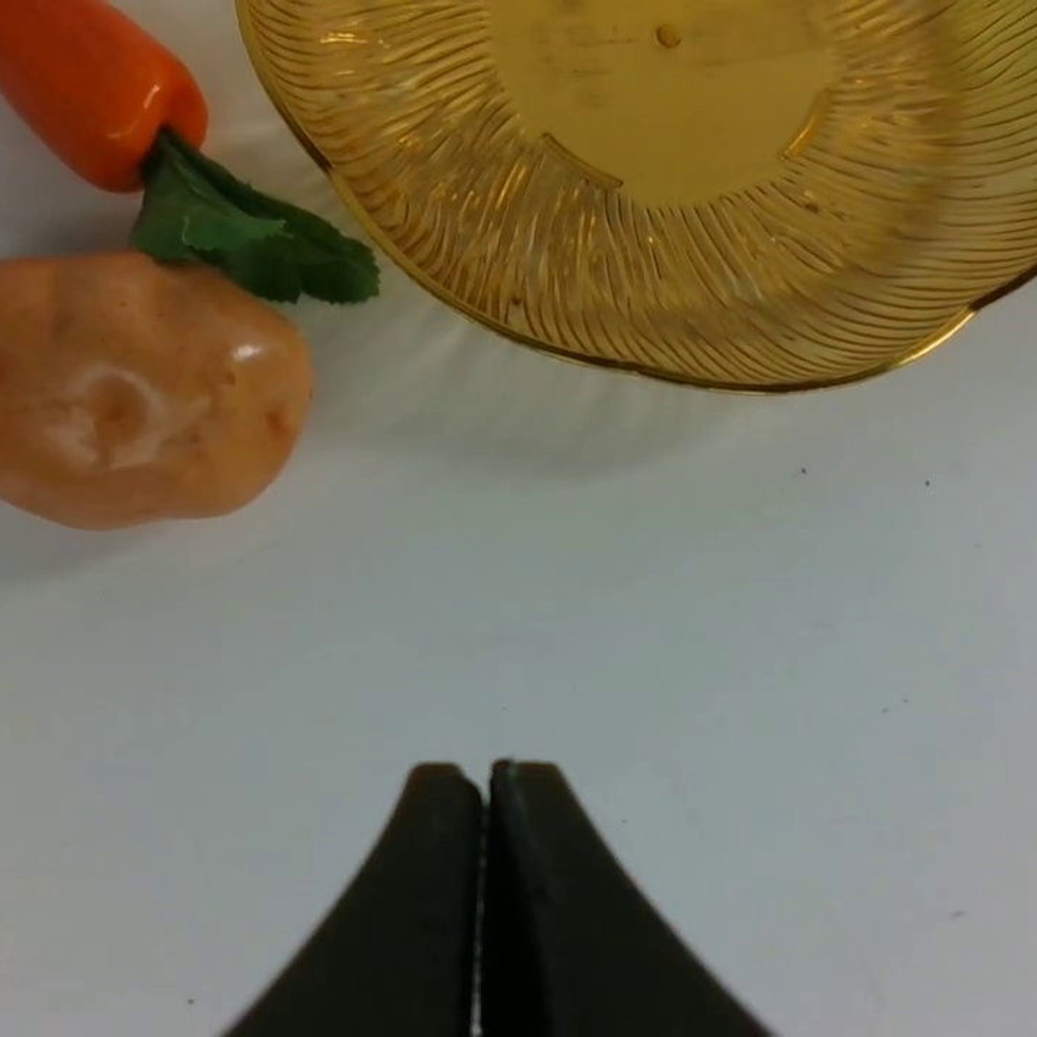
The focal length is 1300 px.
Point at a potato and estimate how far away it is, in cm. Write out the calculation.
Pixel: (110, 376)
Edge pixels: (104, 254), (120, 526)
Span in pixels = √((120 − 104)² + (526 − 254)²) = 272 px
Physical span ≈ 6.3 cm
Depth = focal length × physical span / span in pixels = 1300 × 6.3 / 272 = 30.1 cm
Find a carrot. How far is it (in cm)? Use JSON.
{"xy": [90, 77], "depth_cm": 33.4}
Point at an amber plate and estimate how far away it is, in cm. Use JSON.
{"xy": [723, 192], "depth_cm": 38.0}
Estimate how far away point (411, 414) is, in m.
0.36
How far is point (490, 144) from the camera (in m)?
0.37
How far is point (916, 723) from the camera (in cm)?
35.5
